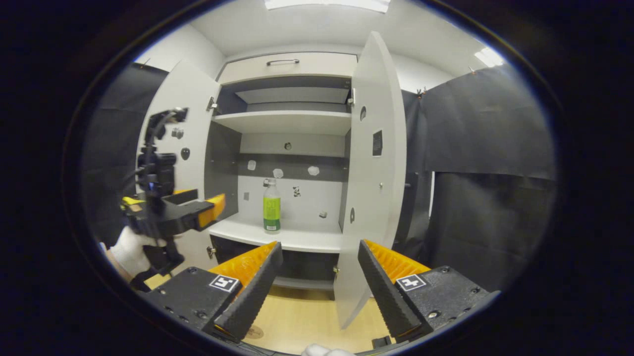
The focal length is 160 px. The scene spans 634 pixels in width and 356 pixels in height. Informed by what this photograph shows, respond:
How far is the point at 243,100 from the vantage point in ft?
1.984

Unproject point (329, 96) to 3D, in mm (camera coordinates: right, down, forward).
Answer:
(55, -449, 638)

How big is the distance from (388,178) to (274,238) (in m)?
0.443

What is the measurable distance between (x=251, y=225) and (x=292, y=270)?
27.9 cm

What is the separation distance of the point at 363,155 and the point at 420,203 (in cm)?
90.4

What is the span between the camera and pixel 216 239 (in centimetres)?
48.3

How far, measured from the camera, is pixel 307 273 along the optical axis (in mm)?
557

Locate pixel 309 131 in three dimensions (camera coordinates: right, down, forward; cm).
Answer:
(-3.4, -24.5, 65.2)

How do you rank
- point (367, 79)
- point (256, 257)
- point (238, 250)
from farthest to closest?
point (238, 250) → point (367, 79) → point (256, 257)

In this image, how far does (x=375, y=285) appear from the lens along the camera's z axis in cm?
8.4

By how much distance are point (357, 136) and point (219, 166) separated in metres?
0.502

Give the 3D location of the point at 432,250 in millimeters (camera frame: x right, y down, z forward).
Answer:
(731, 497, 710)

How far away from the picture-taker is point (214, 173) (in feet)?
1.623

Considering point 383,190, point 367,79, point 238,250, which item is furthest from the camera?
point 238,250

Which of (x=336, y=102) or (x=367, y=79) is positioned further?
(x=336, y=102)

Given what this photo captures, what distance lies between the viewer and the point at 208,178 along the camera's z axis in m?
0.454

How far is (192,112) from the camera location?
0.308 meters

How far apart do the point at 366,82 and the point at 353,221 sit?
0.344 metres

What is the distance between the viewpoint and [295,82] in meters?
0.480

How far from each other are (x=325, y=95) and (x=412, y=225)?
1.063 metres

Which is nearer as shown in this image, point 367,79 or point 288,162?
point 367,79

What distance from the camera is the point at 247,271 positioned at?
8.6cm
